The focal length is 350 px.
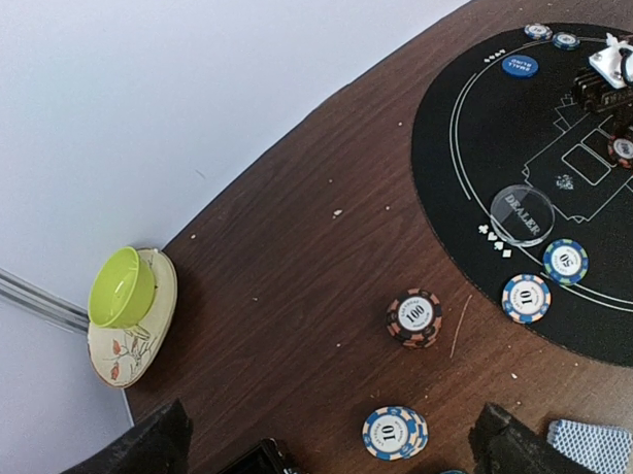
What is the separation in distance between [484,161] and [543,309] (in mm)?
164

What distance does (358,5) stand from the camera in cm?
42.2

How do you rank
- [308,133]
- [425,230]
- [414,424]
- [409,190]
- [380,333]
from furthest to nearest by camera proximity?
[308,133] > [409,190] > [425,230] > [380,333] > [414,424]

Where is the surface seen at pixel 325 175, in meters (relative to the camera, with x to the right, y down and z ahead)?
(0.010, -0.073, 0.408)

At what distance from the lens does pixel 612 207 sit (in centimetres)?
23.6

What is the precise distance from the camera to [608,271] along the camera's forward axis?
0.216 m

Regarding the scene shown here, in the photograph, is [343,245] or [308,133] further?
[308,133]

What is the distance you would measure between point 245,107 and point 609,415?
0.514m

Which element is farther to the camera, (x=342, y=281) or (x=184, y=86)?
(x=184, y=86)

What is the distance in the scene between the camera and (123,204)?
16.73 inches

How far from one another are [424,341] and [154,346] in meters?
0.306

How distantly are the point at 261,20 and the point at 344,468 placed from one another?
0.491 metres

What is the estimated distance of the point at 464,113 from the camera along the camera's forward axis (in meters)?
0.362

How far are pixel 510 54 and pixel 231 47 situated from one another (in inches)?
14.55

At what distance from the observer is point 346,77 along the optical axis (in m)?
0.483

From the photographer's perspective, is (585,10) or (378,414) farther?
(585,10)

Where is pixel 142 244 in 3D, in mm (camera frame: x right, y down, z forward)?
(-258, 10, 472)

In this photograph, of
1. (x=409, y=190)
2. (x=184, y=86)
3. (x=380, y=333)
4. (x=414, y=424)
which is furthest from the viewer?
(x=184, y=86)

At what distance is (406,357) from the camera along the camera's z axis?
0.267 m

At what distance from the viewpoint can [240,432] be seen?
0.960 feet

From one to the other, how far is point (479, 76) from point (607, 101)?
0.231m

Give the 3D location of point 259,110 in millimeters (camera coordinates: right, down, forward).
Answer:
(-79, -173, 452)

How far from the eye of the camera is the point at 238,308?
0.367 m
